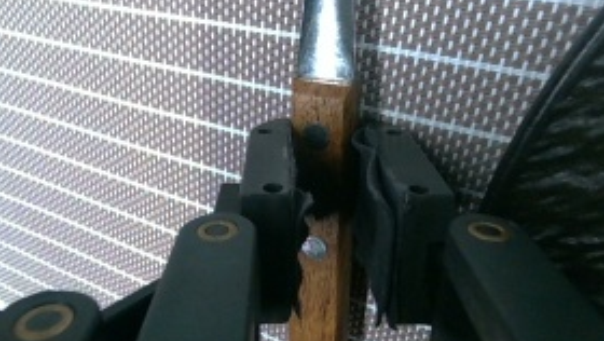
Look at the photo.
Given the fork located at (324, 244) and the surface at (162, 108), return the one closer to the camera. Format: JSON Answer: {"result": "fork located at (324, 244)"}
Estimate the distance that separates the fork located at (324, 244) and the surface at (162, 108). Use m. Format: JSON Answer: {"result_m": 0.058}
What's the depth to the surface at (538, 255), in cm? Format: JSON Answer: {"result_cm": 6.9}
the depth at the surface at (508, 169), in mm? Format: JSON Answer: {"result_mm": 70}
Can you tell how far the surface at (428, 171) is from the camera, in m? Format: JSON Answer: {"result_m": 0.080}
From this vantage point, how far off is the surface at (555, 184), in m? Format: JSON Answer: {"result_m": 0.069}
